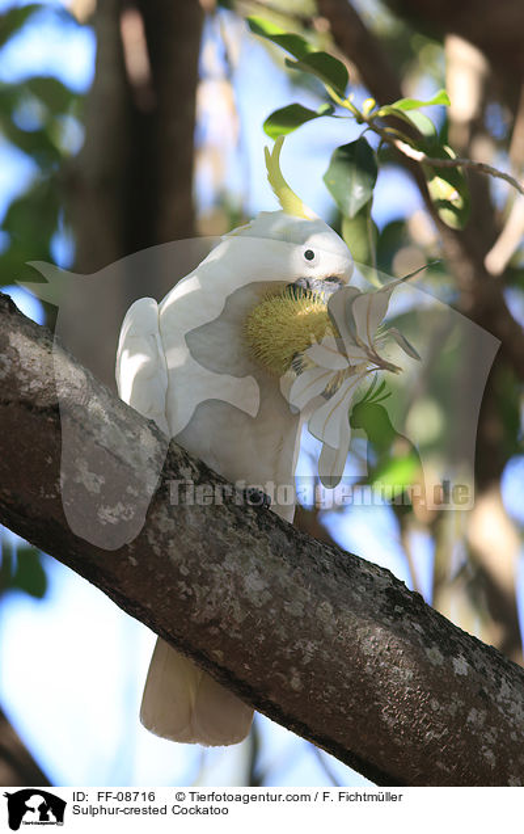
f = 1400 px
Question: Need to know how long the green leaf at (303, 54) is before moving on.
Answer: Somewhere around 9.0 centimeters.

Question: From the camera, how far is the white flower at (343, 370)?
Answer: That's 101.3 centimeters.

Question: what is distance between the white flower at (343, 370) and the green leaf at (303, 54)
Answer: Roughly 24.4 centimeters in a straight line.

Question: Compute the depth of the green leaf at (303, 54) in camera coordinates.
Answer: Estimated at 105.4 centimeters.

